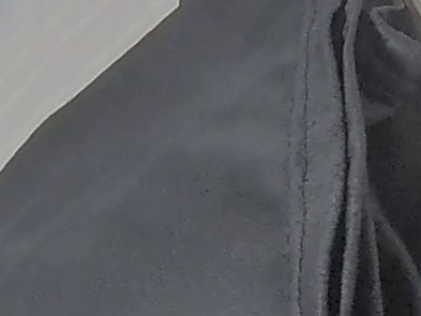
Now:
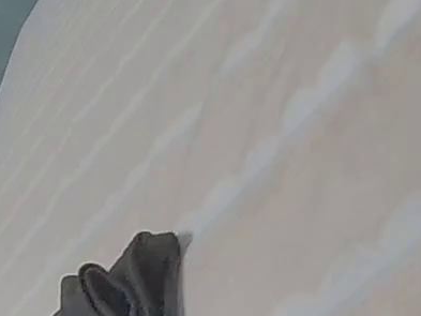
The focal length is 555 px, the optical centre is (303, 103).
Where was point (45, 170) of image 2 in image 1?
[50, 25]
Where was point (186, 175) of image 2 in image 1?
hidden
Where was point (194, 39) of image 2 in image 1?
out of view
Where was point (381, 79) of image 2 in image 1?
out of view
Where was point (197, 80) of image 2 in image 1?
out of view
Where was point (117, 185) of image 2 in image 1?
[114, 35]
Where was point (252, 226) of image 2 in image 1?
hidden
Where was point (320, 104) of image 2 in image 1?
out of view
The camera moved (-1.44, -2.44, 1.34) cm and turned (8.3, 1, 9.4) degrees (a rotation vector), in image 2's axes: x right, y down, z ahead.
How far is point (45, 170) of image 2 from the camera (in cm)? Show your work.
Same point in image 1: (50, 25)
Lens distortion: too large to triangulate
Depth ~ 51.4 cm
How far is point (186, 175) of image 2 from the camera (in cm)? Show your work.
Same point in image 1: hidden, so can't triangulate
Depth ~ 27.6 cm
